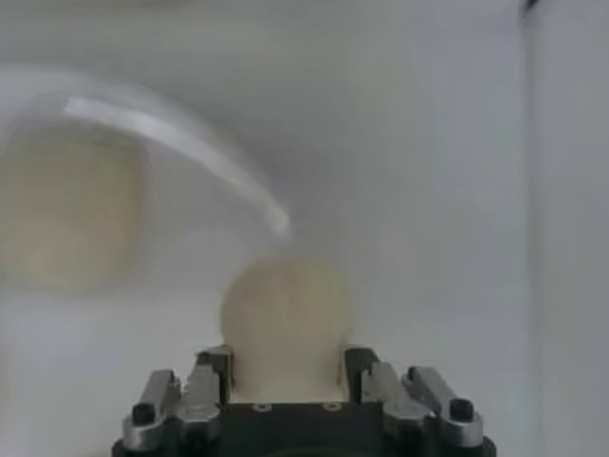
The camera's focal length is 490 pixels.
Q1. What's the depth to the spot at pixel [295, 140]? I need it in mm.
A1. 293

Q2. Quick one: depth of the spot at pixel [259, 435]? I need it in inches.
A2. 5.7

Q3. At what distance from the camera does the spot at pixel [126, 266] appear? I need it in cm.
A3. 25.3

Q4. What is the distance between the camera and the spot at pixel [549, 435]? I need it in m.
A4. 0.348

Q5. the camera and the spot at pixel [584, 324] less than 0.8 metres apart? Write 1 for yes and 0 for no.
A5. 1

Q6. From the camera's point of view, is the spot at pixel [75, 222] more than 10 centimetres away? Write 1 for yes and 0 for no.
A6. 1

